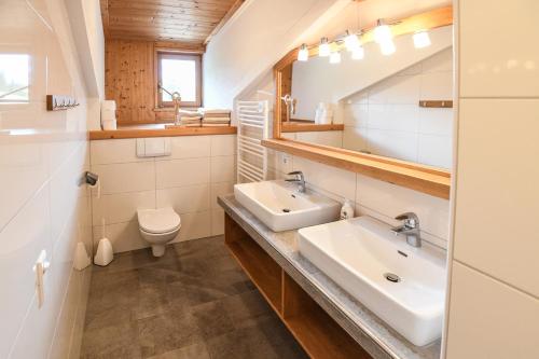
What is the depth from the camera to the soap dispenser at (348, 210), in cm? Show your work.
Opposite edges: (346, 199), (346, 219)
Physical span parallel to the image plane ≈ 10.6 cm
Span in the image = 219 − 199 = 20 px
Focal length ≈ 360 px
Depth = focal length × physical span ÷ span in the image = 360 × 10.6 ÷ 20 = 190.8 cm
